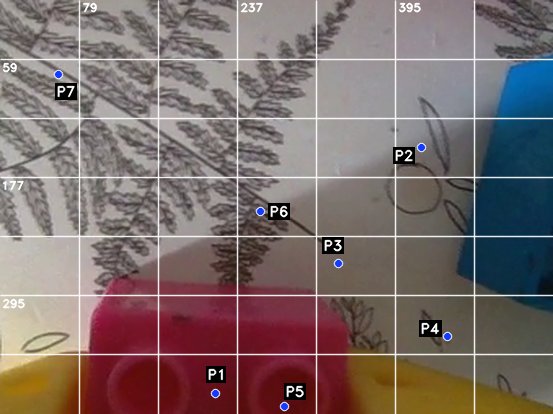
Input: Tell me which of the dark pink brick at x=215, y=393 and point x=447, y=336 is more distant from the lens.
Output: point x=447, y=336
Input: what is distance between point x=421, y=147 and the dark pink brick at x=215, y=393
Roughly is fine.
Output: 5 cm
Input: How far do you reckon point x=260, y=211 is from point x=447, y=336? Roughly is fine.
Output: 3 cm
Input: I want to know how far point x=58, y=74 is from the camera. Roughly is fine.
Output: 9 cm
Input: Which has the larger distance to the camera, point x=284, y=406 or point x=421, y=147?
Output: point x=421, y=147
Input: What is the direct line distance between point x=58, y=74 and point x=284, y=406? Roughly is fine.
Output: 6 cm
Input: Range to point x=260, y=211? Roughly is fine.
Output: 10 cm
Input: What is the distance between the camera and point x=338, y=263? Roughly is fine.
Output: 10 cm
